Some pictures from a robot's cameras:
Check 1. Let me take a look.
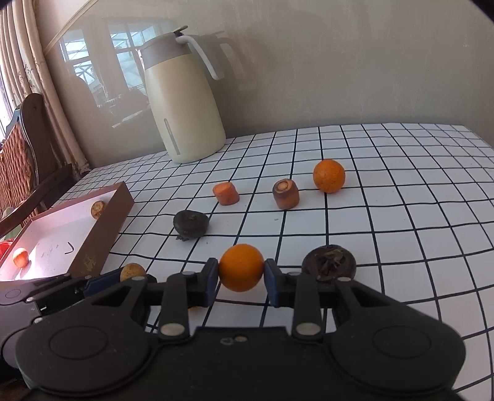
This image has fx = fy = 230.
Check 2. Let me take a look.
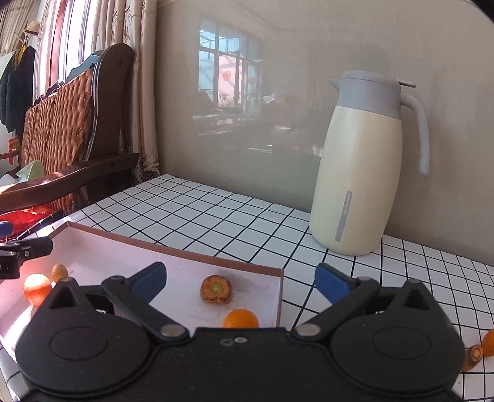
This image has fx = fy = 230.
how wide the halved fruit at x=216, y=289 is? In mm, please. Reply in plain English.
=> Close to 34 millimetres.
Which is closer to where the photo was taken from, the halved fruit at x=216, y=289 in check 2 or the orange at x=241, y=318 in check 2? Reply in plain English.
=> Pretty sure it's the orange.
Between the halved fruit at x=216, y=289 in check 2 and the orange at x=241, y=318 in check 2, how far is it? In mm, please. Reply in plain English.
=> Looks like 51 millimetres.
